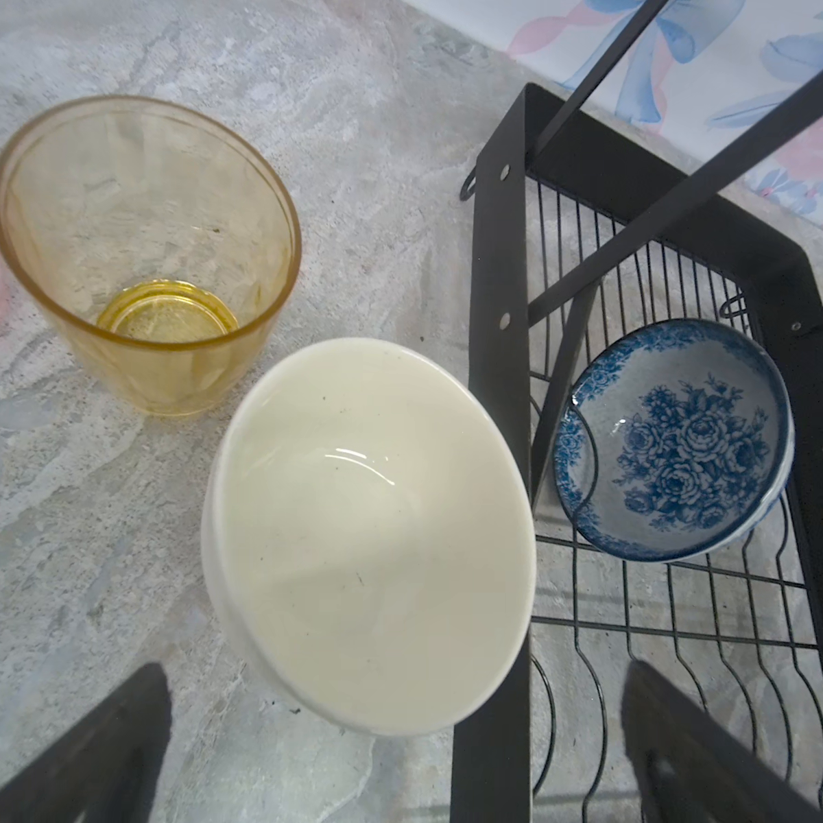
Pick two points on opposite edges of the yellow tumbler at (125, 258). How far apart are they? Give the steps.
Real size ≈ 8.4 cm
Endpoints: (57, 328), (245, 139)
Size in pixels = √((245 - 57)² + (328 - 139)²) = 267 px
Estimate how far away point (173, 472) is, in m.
0.203
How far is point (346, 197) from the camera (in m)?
0.286
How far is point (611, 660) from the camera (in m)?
0.267
